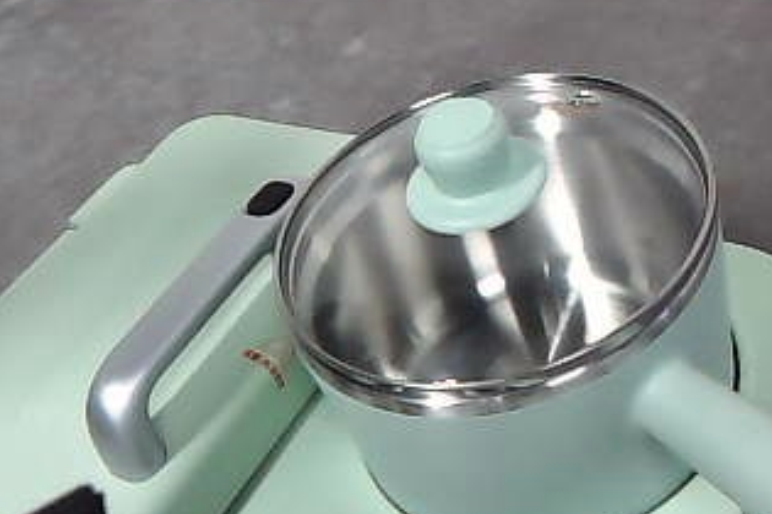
Can u tell how long the lid near (x=518, y=226) is
Report lengths in cm.
Approximately 15.4 cm.

So how far away from us is the lid near (x=518, y=226) in this picture? Report lengths in cm.
36.7 cm, roughly.

